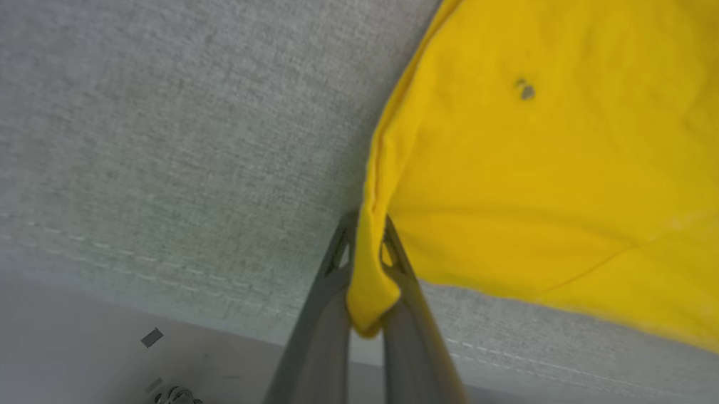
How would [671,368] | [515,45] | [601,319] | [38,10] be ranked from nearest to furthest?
[38,10], [515,45], [601,319], [671,368]

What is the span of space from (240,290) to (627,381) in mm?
179

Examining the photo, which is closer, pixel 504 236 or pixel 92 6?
pixel 92 6

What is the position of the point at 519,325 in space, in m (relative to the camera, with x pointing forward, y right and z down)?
(0.136, 0.062, 0.048)

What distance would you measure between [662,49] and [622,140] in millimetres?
32

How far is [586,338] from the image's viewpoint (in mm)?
145

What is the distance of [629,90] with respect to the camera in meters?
0.11

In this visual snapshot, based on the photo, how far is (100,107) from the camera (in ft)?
0.27

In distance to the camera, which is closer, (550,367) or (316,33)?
(316,33)

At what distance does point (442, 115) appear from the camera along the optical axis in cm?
10.1

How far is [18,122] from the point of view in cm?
7.7

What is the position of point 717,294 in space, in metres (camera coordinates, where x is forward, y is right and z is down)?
(0.144, 0.153, 0.040)

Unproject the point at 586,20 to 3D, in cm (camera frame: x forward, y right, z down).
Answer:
(10.4, 6.9, -5.6)

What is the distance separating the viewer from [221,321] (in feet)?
0.34

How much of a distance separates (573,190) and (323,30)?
3.70 inches

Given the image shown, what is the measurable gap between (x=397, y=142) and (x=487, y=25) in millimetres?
43

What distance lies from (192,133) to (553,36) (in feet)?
0.35

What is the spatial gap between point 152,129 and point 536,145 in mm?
110

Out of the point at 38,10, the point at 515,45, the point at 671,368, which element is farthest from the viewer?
the point at 671,368

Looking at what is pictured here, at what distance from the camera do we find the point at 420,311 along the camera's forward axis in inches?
2.74

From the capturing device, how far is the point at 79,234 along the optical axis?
8.9 centimetres

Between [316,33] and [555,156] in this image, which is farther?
[555,156]

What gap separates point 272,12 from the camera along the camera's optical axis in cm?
8.5
